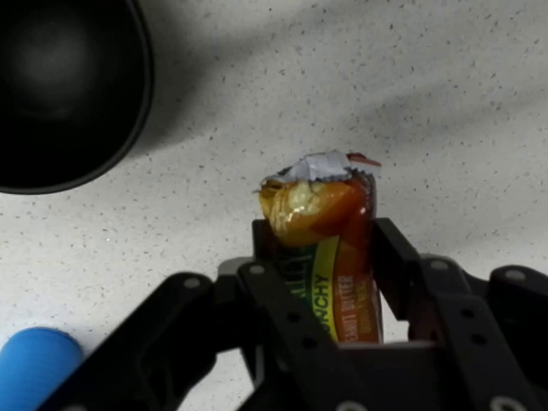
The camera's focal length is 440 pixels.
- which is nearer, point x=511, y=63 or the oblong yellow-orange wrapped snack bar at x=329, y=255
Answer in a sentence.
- Of point x=511, y=63 and the oblong yellow-orange wrapped snack bar at x=329, y=255, nearest the camera position is the oblong yellow-orange wrapped snack bar at x=329, y=255.
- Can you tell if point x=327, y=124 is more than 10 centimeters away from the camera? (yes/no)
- yes
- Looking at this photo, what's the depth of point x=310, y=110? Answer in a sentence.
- The estimated depth of point x=310, y=110 from the camera is 26.7 centimeters.
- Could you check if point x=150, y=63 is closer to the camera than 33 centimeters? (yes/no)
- yes
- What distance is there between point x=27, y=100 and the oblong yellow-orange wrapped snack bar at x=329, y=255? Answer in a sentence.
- The distance from point x=27, y=100 to the oblong yellow-orange wrapped snack bar at x=329, y=255 is 18.1 centimeters.
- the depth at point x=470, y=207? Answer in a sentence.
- Measured from the camera, point x=470, y=207 is 32.6 centimeters away.
